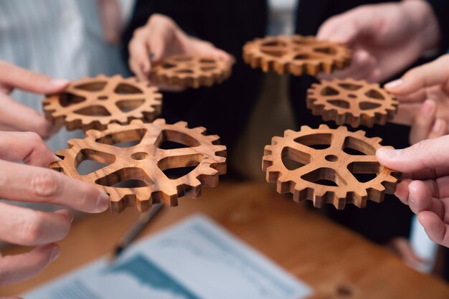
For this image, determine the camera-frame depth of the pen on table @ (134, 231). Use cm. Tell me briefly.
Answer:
71.5 cm, roughly.
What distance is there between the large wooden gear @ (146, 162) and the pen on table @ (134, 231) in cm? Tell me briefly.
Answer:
Just about 22.7 cm.
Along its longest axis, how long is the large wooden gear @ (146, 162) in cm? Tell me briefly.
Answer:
Best guess, 12.2 cm.
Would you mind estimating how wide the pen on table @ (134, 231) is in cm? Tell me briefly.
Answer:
Something like 1.0 cm.
